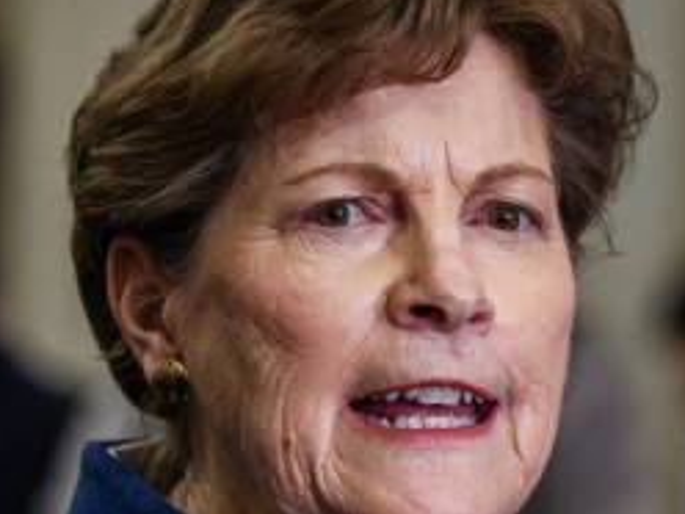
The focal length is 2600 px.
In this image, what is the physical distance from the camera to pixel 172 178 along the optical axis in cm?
179

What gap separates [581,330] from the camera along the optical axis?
4.30 meters

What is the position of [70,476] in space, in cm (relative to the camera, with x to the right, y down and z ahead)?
(-34, 28, 328)

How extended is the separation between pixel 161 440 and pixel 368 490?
9.9 inches

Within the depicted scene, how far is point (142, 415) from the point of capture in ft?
6.59

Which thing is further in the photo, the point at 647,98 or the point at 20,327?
the point at 20,327

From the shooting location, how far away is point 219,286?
179cm

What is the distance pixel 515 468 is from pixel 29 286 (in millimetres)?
3258

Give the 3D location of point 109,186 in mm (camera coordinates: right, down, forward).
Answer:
(-161, -49, 1819)

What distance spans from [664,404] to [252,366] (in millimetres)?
3458

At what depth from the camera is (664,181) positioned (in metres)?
5.58

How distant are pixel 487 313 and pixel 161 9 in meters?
0.32

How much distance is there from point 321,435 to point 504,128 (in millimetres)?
245

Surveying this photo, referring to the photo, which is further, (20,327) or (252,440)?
(20,327)

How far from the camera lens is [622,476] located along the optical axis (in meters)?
4.18

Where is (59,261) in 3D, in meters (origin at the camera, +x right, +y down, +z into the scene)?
(-0.51, 0.01, 4.76)

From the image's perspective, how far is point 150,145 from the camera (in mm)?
1788

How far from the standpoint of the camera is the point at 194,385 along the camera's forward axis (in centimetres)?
183

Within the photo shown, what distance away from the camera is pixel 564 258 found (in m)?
1.84

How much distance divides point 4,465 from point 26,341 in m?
1.83
